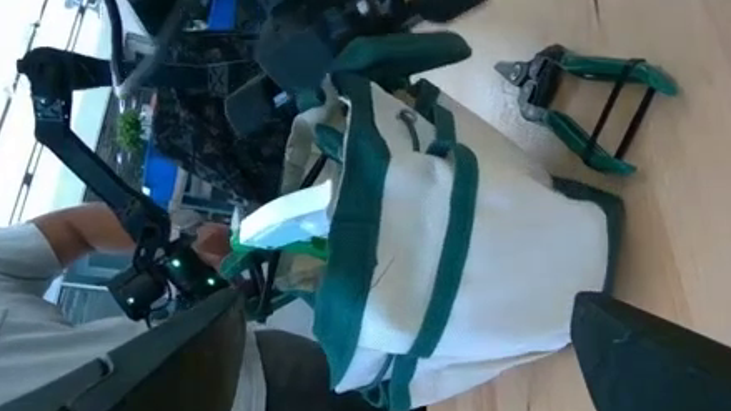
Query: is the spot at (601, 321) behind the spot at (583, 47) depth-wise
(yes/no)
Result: no
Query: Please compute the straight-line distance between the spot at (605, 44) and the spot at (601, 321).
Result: 24.4 cm
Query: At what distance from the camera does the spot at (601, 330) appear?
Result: 9.5 cm
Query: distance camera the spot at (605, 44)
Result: 29.5 cm
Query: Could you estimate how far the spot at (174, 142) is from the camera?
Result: 191.4 cm
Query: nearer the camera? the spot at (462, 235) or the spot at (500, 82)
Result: the spot at (462, 235)
